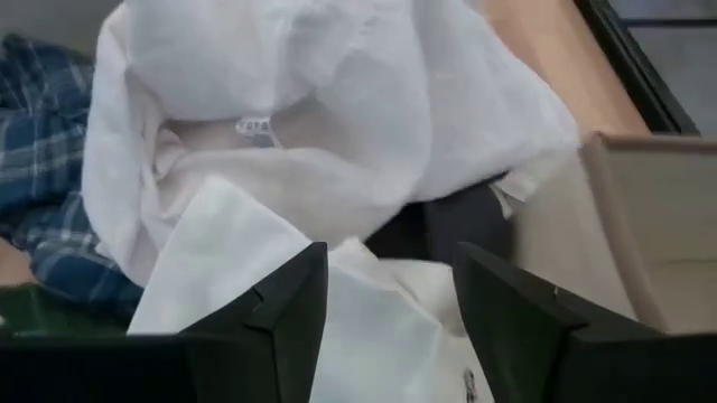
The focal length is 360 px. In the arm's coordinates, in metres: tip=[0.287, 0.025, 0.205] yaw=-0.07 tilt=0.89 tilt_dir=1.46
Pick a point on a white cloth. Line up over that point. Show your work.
White cloth: at (411, 111)
Spot straight below the gripper: (375, 311)
Gap right in the image ~ 0.014 m
Gap up in the image ~ 0.080 m
Image right, in the arm's axes = (cos(yaw), sin(yaw)) = (cos(-0.07), sin(-0.07)) = (0.998, -0.070)
Image up, in the arm's axes = (-sin(yaw), cos(yaw)) = (0.070, 0.998)
Move = gap right * image right + gap up * image up = 0.014 * (0.998, -0.070) + 0.080 * (0.070, 0.998) = (0.020, 0.079) m
Goal = tip + move = (0.287, 0.025) + (0.020, 0.079) = (0.307, 0.104) m
Length of the move = sqrt(0.020**2 + 0.079**2) = 0.081 m
Lined up already (within 0.02 m)? 0.081 >= 0.02, so no
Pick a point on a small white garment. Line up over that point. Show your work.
Small white garment: at (397, 358)
Spot straight below the gripper: (375, 311)
Gap right in the image ~ 0.010 m
Gap up in the image ~ -0.018 m
Image right, in the arm's axes = (cos(yaw), sin(yaw)) = (cos(-0.07), sin(-0.07)) = (0.998, -0.070)
Image up, in the arm's axes = (-sin(yaw), cos(yaw)) = (0.070, 0.998)
Move = gap right * image right + gap up * image up = 0.010 * (0.998, -0.070) + (-0.018) * (0.070, 0.998) = (0.009, -0.019) m
Goal = tip + move = (0.287, 0.025) + (0.009, -0.019) = (0.296, 0.006) m
Length of the move = sqrt(0.009**2 + (-0.019)**2) = 0.021 m
Lined up already (within 0.02 m)? 0.021 >= 0.02, so no
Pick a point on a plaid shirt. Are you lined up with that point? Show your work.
Plaid shirt: at (46, 74)
Spot straight below the gripper: (375, 311)
Gap right in the image ~ -0.245 m
Gap up in the image ~ 0.181 m
Image right, in the arm's axes = (cos(yaw), sin(yaw)) = (cos(-0.07), sin(-0.07)) = (0.998, -0.070)
Image up, in the arm's axes = (-sin(yaw), cos(yaw)) = (0.070, 0.998)
Move = gap right * image right + gap up * image up = -0.245 * (0.998, -0.070) + 0.181 * (0.070, 0.998) = (-0.232, 0.198) m
Goal = tip + move = (0.287, 0.025) + (-0.232, 0.198) = (0.055, 0.223) m
Length of the move = sqrt((-0.232)**2 + 0.198**2) = 0.305 m
Lined up (within 0.02 m)? 0.305 >= 0.02, so no
